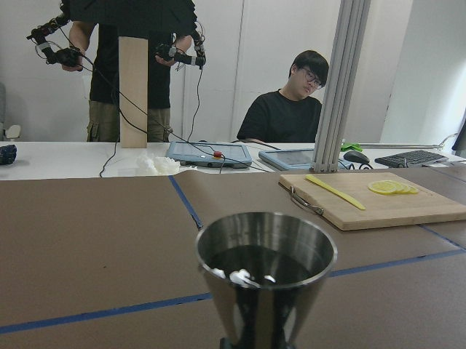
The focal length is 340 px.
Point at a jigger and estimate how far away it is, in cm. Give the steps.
Position in the image: (267, 296)
Edge pixels: (206, 280), (322, 280)
Size in the image = 322 - 206 = 116 px
True size ~ 5.9 cm
Distance = focal length * true size / size in the image = 340 * 5.9 / 116 = 17.3 cm
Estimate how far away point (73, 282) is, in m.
0.381
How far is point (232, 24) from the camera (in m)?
2.562
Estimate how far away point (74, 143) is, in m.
1.270
